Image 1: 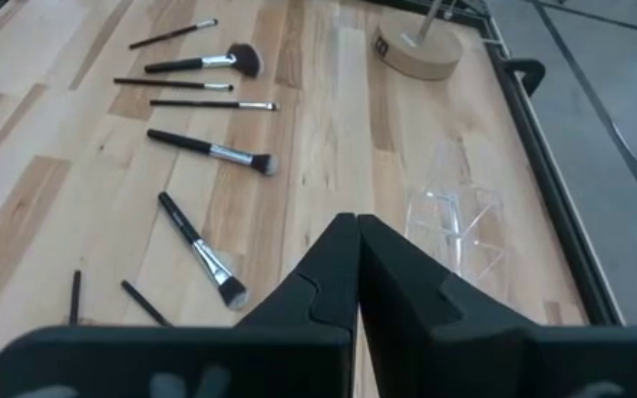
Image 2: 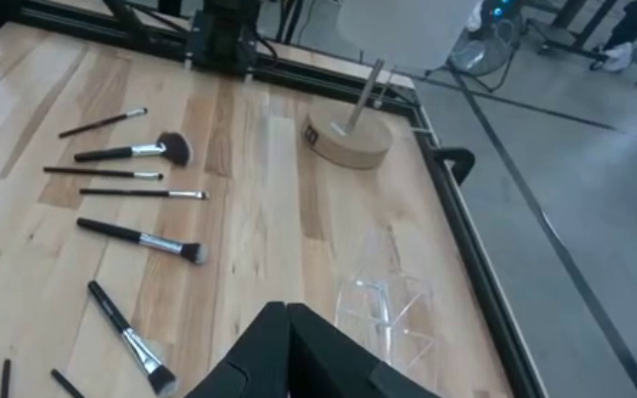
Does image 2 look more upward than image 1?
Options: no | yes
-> yes
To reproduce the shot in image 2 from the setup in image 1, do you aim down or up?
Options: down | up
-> up
